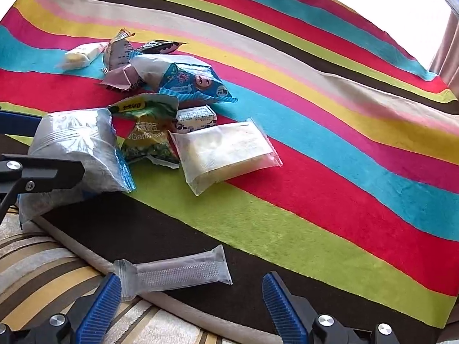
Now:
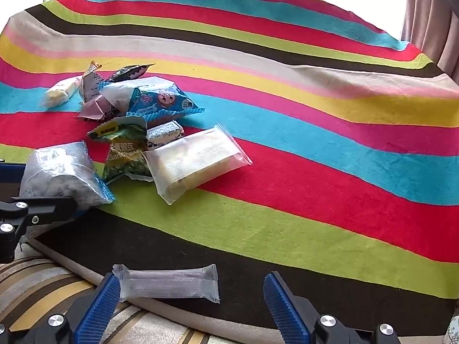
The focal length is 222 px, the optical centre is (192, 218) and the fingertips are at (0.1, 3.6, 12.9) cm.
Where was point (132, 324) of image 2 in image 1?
[145, 322]
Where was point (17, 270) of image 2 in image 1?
[14, 249]
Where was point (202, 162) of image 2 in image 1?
[236, 156]
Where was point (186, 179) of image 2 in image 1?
[218, 171]
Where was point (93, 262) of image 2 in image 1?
[104, 248]
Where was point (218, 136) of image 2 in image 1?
[252, 131]
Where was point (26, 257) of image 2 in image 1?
[27, 232]
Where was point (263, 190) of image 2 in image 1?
[289, 194]
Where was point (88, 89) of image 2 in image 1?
[115, 56]
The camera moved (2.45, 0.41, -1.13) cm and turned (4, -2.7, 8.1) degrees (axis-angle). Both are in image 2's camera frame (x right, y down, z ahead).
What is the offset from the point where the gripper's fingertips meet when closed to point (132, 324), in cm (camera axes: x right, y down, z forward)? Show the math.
Same point in image 1: (145, 322)
Lens distortion: too large to triangulate
Depth ≈ 11.8 cm
Right of the camera ≈ -3.6 cm
Down from the camera ≈ 6.3 cm
Offset = (right, down, depth) - fingertips = (-3.6, 6.3, 11.8) - (0.1, 3.6, 12.9) = (-3.7, 2.7, -1.1) cm
Is that point where the fingertips would close? no
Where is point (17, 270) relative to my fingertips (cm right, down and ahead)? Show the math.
Same point in image 1: (14, 249)
Lens distortion: too large to triangulate
Depth ≈ 12.1 cm
Right of the camera ≈ -12.8 cm
Down from the camera ≈ 3.8 cm
Offset = (right, down, depth) - fingertips = (-12.8, 3.8, 12.1) - (0.1, 3.6, 12.9) = (-12.9, 0.2, -0.8) cm
Is that point where the fingertips would close? no
